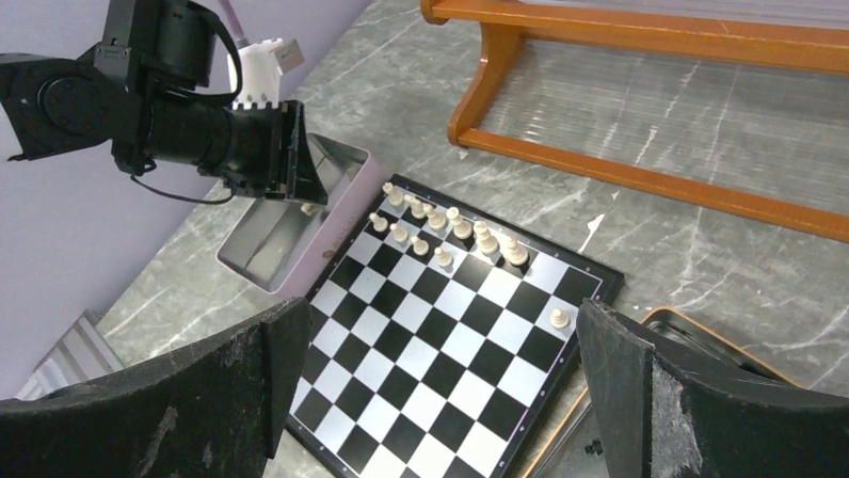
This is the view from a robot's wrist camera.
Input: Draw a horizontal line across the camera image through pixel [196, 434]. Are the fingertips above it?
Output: Yes.
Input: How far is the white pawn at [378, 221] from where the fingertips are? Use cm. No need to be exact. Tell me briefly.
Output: The white pawn at [378, 221] is located 37 centimetres from the end effector's fingertips.
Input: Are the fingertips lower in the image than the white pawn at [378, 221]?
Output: Yes.
